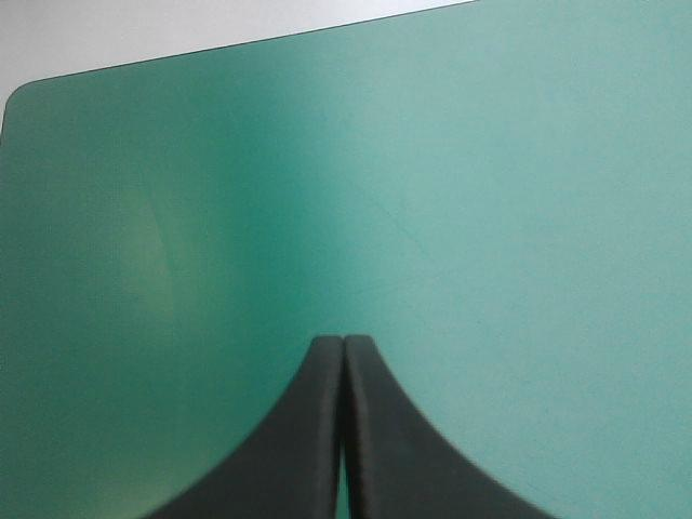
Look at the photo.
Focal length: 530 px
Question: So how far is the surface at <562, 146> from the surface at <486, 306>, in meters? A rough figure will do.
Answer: Straight line: 0.18m.

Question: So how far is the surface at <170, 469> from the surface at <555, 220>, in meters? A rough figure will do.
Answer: Straight line: 0.39m.

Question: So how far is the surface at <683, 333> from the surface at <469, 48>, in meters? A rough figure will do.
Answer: Straight line: 0.35m.

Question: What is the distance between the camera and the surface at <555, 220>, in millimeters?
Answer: Its depth is about 486mm.

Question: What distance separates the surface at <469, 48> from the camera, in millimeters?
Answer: 586mm, roughly.

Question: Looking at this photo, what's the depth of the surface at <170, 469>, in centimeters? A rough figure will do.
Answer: That's 43cm.

